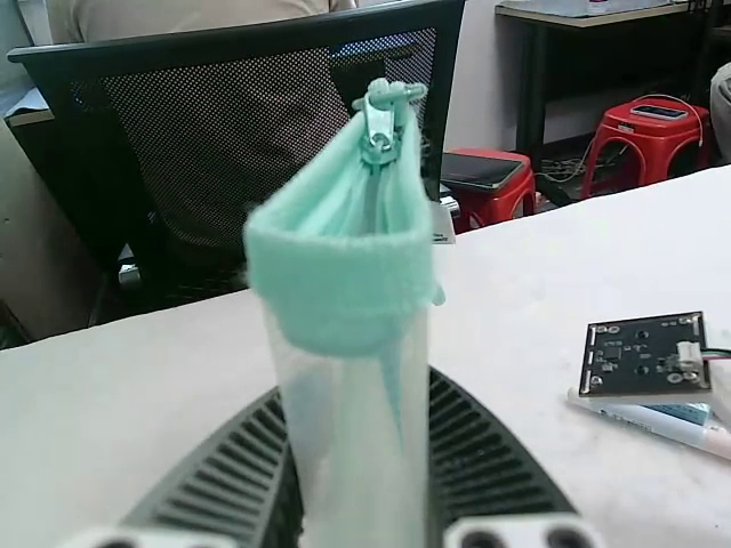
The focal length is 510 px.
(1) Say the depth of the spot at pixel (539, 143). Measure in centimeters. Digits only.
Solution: 215.6
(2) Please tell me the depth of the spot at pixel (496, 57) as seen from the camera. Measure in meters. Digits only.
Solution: 2.164
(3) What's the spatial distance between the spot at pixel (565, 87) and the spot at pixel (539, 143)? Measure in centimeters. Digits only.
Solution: 23.2
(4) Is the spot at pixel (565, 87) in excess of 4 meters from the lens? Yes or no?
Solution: No.
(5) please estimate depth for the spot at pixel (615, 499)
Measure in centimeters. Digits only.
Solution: 24.6
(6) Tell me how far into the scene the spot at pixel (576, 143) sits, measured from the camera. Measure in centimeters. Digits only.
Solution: 216.6
